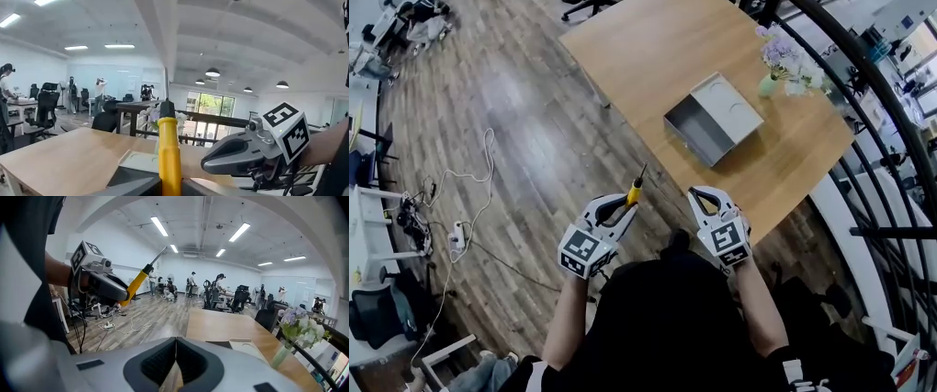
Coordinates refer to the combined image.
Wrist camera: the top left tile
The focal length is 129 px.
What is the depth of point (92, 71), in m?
4.898
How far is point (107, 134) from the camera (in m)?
1.037
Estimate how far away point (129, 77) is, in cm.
502.2
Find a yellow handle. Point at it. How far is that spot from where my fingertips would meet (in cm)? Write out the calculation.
Where the fingertips would meet: at (180, 176), depth ~ 11.0 cm
Yellow handle: at (170, 170), depth ~ 10.7 cm
Forward = object depth - fingertip depth = 10.7 - 11.0 = -0.3 cm
Right of the fingertips ~ -0.9 cm
Down from the fingertips ~ -0.6 cm
Straight-line distance = sqrt(forward**2 + right**2 + down**2) = sqrt((-0.3)**2 + (-0.9)**2 + (-0.6)**2) = 1.1 cm
